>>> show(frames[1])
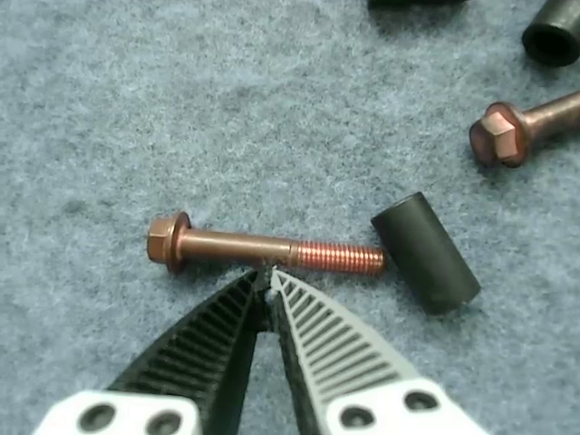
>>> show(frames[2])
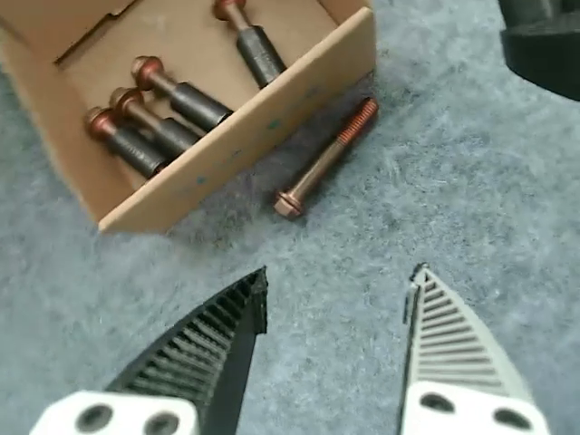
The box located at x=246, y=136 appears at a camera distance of 19 cm.
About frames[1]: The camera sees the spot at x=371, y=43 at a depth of 14 cm.
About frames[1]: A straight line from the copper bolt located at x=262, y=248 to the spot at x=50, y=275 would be 8 cm long.
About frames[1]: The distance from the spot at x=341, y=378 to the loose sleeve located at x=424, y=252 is 5 cm.
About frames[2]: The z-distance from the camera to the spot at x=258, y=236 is 22 cm.
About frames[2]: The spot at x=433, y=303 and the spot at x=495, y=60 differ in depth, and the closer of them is the spot at x=433, y=303.
